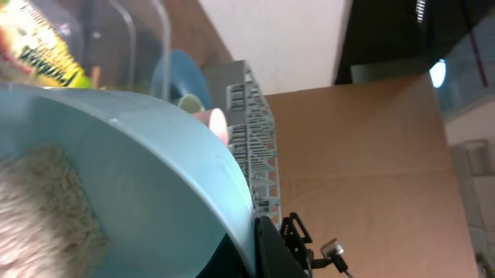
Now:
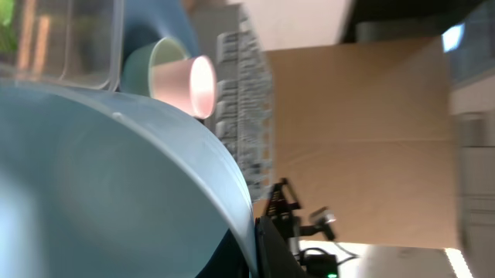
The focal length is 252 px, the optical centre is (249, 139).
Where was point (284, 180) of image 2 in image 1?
[293, 214]
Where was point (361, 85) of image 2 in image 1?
[359, 121]
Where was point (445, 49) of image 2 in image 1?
[434, 84]
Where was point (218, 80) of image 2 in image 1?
[228, 125]
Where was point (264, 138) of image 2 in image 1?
[270, 176]
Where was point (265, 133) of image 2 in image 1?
[272, 171]
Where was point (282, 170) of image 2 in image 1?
[290, 207]
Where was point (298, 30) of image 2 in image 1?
[296, 75]
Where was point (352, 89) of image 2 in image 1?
[351, 125]
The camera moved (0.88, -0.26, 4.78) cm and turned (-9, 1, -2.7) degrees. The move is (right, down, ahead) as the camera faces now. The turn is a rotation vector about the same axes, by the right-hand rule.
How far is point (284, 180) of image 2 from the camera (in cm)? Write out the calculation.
Same point in image 1: (293, 214)
Lens distortion: small
With the camera's turn undone = (293, 214) rotated by (9, -1, 2.7) degrees = (285, 174)
Disparity in y = 174 - 180 = -6 px, too small to triangulate
Estimated depth ~ 56.8 cm
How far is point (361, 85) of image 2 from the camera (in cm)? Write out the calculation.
Same point in image 1: (359, 121)
Lens distortion: small
With the camera's turn undone = (359, 121) rotated by (9, -1, 2.7) degrees = (358, 86)
Disparity in x = 358 - 361 = -3 px, too small to triangulate
Estimated depth ~ 101.1 cm
